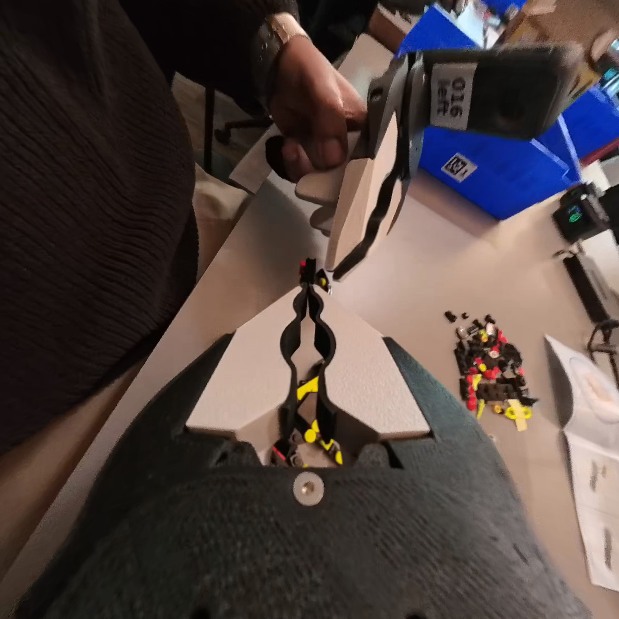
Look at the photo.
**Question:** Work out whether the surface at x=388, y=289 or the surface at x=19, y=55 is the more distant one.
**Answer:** It would be the surface at x=388, y=289.

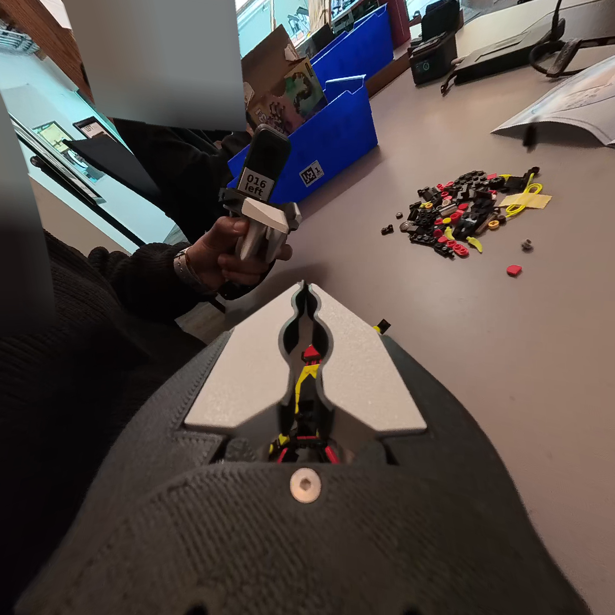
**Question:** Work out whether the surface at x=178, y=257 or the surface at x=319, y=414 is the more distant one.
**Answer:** It would be the surface at x=178, y=257.

